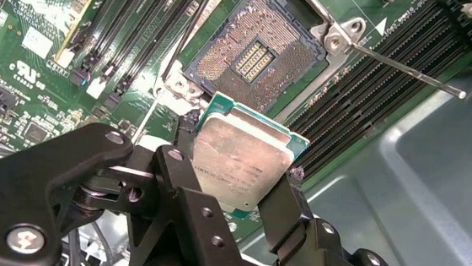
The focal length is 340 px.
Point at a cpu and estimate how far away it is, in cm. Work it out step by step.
Location: (242, 166)
Edges: (196, 133), (278, 180)
Span in the image = sqrt((278 - 196)**2 + (180 - 133)**2) = 95 px
Real span ~ 4.2 cm
Depth = focal length * real span / span in the image = 340 * 4.2 / 95 = 15.0 cm
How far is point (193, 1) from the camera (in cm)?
16.4
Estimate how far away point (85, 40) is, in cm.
17.1
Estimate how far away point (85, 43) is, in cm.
17.1
